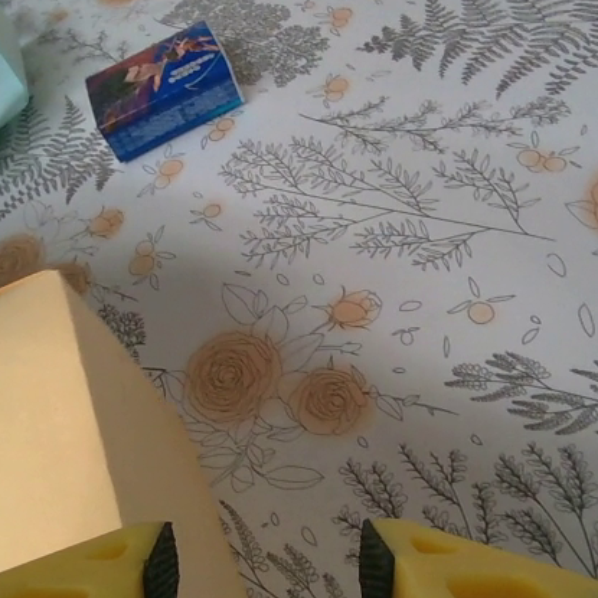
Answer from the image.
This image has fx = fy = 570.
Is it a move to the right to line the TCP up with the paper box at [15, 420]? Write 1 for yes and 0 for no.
0

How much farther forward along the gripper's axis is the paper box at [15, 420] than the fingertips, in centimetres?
around 2.7 centimetres

